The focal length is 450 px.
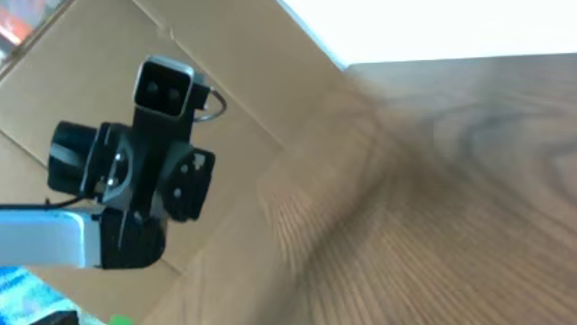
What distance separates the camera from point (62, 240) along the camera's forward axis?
0.441 metres

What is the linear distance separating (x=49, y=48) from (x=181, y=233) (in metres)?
0.485

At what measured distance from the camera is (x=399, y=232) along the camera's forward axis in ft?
1.433

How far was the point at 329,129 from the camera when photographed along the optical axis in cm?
84.5

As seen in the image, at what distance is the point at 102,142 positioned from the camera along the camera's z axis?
387 mm

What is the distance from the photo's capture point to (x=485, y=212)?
0.356 metres

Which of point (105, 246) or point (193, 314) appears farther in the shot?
point (193, 314)

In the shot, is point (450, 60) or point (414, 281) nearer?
point (414, 281)

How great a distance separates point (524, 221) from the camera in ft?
1.038

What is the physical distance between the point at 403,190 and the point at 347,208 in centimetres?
9.9

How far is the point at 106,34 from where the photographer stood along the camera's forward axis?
3.151 ft

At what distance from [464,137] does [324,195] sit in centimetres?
25.2

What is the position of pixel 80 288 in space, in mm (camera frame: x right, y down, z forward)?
(-486, 294, 1048)

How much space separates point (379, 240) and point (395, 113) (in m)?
0.245

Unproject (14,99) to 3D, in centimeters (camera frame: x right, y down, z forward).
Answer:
(-56.9, -13.0, 95.1)

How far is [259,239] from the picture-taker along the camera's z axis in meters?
0.764

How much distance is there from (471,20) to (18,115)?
0.896 meters

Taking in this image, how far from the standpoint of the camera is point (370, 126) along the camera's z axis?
0.692 meters

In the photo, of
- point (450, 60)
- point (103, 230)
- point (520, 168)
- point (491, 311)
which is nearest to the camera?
point (491, 311)

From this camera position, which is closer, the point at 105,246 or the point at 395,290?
the point at 395,290

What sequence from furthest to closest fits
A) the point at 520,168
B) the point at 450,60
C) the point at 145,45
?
1. the point at 145,45
2. the point at 450,60
3. the point at 520,168

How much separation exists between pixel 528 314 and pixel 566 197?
0.088 metres

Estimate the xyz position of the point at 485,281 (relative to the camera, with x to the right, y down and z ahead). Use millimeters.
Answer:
(139, 83, 311)
